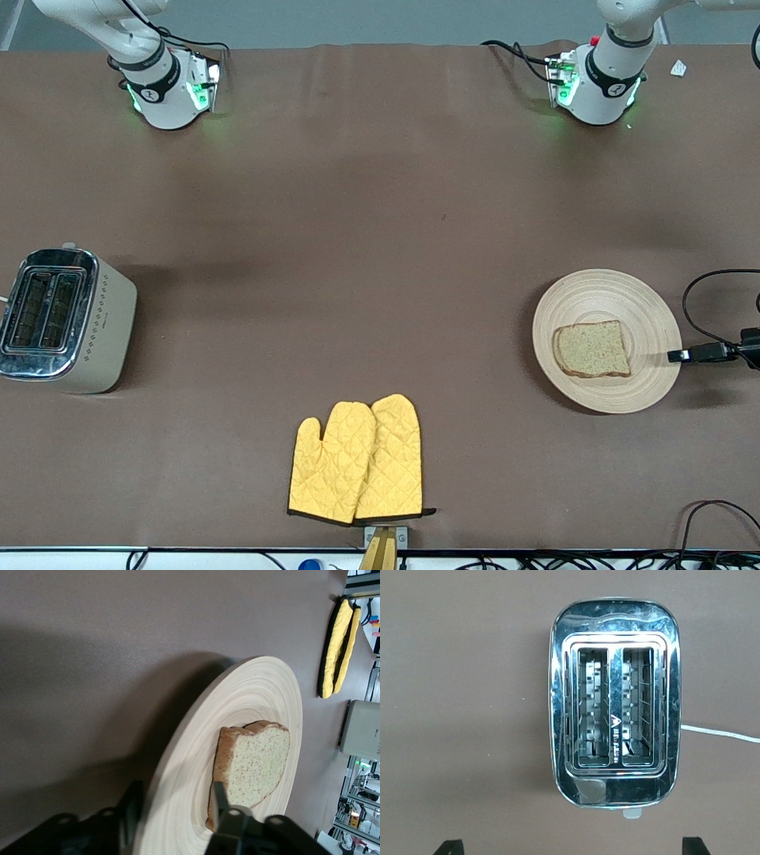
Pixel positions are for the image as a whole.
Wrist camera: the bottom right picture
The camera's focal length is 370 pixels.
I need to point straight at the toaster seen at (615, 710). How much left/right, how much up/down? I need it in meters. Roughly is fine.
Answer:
right 0.03 metres, up 0.03 metres
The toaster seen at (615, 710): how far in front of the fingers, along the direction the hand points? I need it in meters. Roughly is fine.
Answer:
0.27 metres
